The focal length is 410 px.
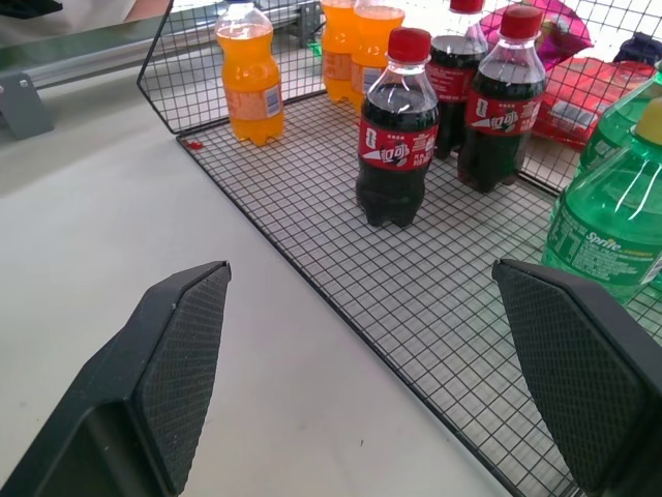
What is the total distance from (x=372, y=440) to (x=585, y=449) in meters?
0.18

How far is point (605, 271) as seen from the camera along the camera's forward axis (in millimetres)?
222

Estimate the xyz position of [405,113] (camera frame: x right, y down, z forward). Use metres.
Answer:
(0.055, -0.094, 0.287)

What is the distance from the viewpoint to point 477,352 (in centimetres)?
27.2

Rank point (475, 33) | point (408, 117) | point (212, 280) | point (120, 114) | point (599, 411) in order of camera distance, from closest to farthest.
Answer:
point (599, 411) → point (212, 280) → point (408, 117) → point (475, 33) → point (120, 114)

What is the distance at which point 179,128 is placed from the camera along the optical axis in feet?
1.60

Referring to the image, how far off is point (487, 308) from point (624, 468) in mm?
250

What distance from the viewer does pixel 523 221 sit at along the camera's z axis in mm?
371

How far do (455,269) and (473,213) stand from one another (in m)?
0.08

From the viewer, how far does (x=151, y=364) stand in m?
0.06

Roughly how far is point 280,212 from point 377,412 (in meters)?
0.20

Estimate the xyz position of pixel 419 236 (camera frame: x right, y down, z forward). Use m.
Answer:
(0.080, -0.009, 0.355)

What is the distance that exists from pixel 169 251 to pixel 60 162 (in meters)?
0.21

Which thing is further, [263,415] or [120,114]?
[120,114]

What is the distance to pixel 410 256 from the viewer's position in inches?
13.30

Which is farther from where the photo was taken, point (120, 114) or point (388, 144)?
point (120, 114)

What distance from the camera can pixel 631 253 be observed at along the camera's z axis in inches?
8.28

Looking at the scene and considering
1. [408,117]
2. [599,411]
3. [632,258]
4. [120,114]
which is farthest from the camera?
[120,114]

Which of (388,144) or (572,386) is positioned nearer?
(572,386)

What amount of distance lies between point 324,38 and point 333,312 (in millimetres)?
361

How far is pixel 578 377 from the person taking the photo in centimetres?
6.9

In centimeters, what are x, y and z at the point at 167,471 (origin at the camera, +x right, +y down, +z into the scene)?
(-2.5, 3.6, 6.4)

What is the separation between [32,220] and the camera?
0.36m
